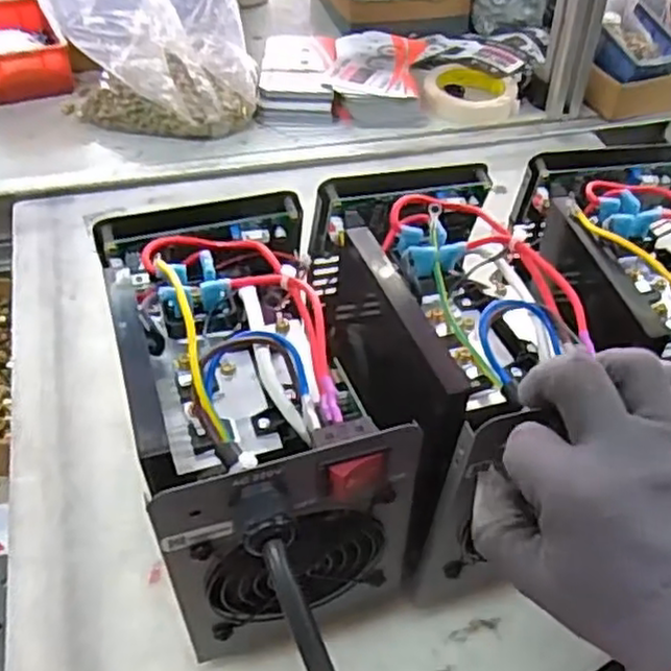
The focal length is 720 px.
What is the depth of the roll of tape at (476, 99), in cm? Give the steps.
Edge pixels: (420, 89), (519, 103)
Physical span: about 11.4 cm
Span in the image = sqrt((519 - 420)^2 + (103 - 89)^2) = 100 px
Distance from the camera = focal length * physical span / span in the image = 720 * 11.4 / 100 = 82.1 cm
